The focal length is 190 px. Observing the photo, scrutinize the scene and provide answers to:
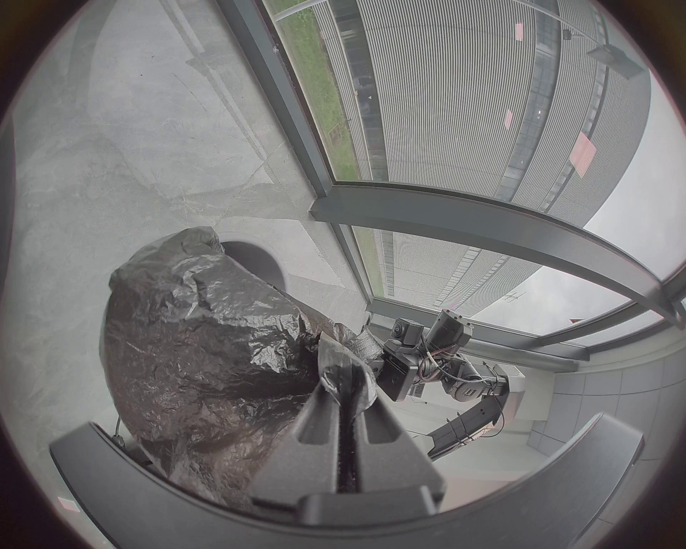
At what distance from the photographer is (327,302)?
40.94 inches

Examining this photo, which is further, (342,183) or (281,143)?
(342,183)

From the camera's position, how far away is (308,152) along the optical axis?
1.719 ft

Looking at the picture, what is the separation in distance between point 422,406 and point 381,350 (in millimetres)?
2587

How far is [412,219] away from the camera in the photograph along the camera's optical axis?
0.54 metres

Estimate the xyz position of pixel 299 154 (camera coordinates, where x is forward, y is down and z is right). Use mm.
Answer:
(532, -393, -143)

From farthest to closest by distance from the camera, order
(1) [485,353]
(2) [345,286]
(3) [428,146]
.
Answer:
(1) [485,353] → (2) [345,286] → (3) [428,146]

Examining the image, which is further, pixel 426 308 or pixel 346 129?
pixel 426 308

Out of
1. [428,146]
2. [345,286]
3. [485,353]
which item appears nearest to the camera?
[428,146]

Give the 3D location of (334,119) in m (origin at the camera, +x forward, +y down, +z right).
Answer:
(0.489, -0.504, -0.028)

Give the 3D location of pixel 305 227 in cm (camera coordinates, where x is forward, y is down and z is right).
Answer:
(68.9, -18.0, -14.2)

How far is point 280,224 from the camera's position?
0.56 metres

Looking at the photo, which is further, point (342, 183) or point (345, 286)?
point (345, 286)

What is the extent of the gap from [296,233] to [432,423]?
2697 mm

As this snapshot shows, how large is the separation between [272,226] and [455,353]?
1.819 feet

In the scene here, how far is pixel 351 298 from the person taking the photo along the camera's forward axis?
4.747ft

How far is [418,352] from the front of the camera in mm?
257

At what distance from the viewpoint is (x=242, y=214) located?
425 mm

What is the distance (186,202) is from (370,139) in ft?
1.81

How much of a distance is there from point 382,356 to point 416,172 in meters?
0.59

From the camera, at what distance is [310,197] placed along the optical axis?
663 mm

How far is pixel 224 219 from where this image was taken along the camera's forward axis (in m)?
0.38

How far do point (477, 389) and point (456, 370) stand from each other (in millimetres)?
56
